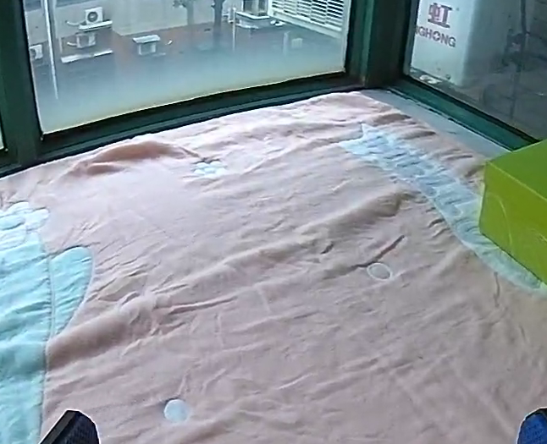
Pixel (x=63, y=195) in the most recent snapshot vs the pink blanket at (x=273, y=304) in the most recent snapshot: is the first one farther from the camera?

yep

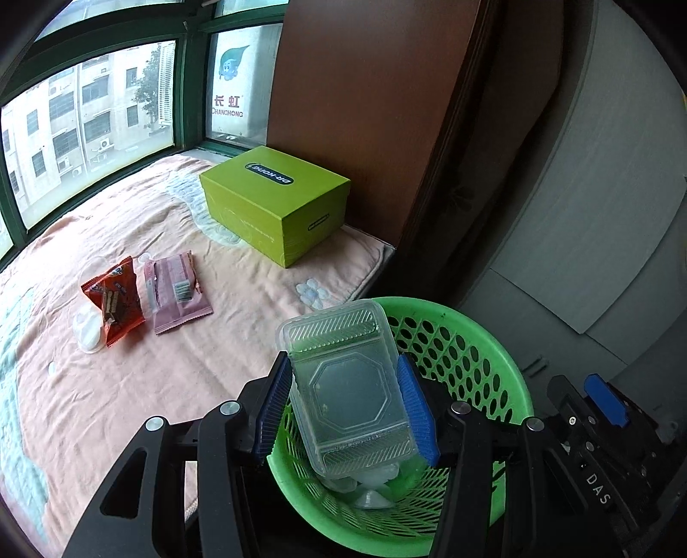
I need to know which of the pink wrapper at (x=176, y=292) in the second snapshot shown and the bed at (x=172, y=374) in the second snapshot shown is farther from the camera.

pink wrapper

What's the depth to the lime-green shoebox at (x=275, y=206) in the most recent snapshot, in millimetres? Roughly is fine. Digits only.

305

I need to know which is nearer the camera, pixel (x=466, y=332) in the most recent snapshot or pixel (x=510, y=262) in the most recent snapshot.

pixel (x=466, y=332) in the most recent snapshot

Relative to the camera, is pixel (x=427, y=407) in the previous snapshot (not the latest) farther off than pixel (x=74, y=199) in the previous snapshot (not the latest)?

nope

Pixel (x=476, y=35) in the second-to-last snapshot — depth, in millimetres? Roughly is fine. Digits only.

1022

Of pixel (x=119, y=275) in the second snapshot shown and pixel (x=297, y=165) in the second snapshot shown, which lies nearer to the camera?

pixel (x=119, y=275) in the second snapshot shown

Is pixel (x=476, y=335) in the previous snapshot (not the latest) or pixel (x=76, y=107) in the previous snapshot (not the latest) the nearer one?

pixel (x=476, y=335) in the previous snapshot (not the latest)

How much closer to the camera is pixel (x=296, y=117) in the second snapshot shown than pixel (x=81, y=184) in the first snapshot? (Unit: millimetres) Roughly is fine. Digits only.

252

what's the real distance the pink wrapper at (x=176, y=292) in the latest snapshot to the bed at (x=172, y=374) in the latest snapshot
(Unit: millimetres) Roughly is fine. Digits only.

104

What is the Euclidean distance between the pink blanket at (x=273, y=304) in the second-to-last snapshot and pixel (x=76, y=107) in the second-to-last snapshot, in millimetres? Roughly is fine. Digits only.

463

